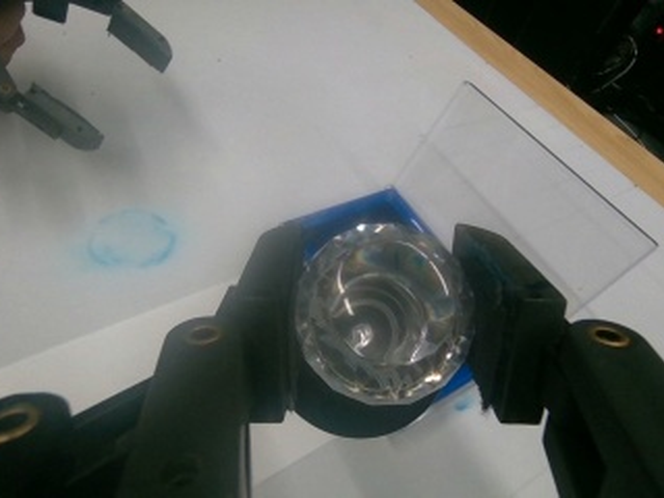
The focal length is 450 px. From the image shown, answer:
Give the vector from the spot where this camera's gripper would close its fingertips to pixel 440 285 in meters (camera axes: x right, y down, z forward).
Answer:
(0.010, 0.001, -0.024)

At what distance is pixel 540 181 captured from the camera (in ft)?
0.792

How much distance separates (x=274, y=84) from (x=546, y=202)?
0.251 meters

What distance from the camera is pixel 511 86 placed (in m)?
0.452

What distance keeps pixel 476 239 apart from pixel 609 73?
1.956 m

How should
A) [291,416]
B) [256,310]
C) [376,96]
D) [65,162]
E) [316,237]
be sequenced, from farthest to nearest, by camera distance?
[376,96]
[65,162]
[316,237]
[291,416]
[256,310]

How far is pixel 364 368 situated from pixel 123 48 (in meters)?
0.403

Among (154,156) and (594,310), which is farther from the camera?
(154,156)

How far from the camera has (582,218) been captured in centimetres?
22.8

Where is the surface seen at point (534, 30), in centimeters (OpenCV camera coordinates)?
(61.6, -66.6, 135.0)

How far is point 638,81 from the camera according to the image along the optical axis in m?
1.697

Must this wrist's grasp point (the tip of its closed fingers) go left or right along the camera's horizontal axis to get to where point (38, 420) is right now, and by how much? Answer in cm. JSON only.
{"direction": "left", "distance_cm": 4.9}

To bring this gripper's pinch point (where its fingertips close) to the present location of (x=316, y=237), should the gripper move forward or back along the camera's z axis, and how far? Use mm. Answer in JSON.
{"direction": "forward", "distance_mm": 161}

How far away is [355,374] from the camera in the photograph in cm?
8.3

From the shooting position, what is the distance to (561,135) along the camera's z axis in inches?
16.19

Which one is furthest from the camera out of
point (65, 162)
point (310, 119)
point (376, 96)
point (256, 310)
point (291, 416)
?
point (376, 96)

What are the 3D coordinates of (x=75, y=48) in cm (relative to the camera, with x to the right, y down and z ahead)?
(-21.2, -16.6, 37.5)

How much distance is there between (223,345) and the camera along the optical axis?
6.9cm

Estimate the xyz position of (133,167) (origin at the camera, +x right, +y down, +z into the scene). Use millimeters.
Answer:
(-133, -55, 305)

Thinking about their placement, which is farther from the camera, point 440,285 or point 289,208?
point 289,208

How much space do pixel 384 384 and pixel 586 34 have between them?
1625 mm

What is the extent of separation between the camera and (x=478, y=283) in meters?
0.088

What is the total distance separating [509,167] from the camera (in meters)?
0.252

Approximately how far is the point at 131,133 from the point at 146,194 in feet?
0.203

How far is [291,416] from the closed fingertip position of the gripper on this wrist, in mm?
135

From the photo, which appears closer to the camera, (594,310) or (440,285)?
(440,285)

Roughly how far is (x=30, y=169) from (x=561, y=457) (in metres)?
0.329
